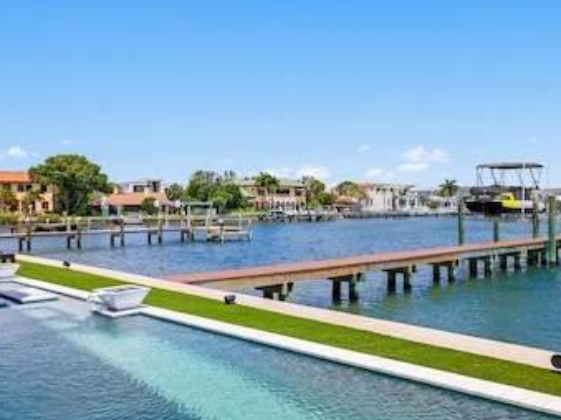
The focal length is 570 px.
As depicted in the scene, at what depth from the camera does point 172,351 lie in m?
8.08

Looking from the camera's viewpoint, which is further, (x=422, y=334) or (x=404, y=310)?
(x=404, y=310)

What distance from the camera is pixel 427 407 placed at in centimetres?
573

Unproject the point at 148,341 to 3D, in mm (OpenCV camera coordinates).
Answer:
(-1990, 1991, 8661)

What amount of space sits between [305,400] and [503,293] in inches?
760

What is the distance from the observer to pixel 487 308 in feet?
63.8

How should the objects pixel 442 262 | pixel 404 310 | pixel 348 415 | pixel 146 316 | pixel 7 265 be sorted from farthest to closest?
pixel 442 262
pixel 404 310
pixel 7 265
pixel 146 316
pixel 348 415

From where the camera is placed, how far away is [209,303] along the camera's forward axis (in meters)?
11.7

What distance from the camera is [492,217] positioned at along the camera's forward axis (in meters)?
36.3

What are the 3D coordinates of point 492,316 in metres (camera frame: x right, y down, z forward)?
(6.75, 3.39, 17.80)

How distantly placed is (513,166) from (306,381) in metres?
32.1

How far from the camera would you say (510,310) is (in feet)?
62.4

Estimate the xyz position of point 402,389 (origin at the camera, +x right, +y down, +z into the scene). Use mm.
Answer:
(1379, 2008, 6313)

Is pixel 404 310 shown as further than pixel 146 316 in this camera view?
Yes

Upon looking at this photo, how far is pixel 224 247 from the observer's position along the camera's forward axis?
49013mm

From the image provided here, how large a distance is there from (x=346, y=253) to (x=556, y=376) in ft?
112

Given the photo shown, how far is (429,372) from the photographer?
6.69m

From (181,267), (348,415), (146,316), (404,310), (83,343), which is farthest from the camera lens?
(181,267)

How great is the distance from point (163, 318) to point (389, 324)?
4.01 meters

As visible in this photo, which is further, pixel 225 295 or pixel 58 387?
pixel 225 295

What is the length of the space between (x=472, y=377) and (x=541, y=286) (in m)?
20.7

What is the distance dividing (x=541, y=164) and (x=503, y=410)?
108 ft

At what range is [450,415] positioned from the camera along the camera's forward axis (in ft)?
18.0
